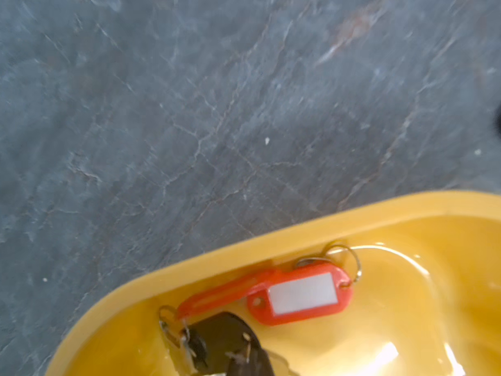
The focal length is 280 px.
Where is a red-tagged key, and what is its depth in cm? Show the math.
Pixel: (306, 293)
Endpoints: (260, 271), (268, 325)
Apparent size = sqrt((268 - 260)^2 + (325 - 271)^2) = 55 px
Physical size: about 2.4 cm
Depth = focal length * physical size / apparent size = 280 * 2.4 / 55 = 12.2 cm
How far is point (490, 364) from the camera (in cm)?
11.3
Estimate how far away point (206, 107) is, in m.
0.141
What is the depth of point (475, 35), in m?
0.129
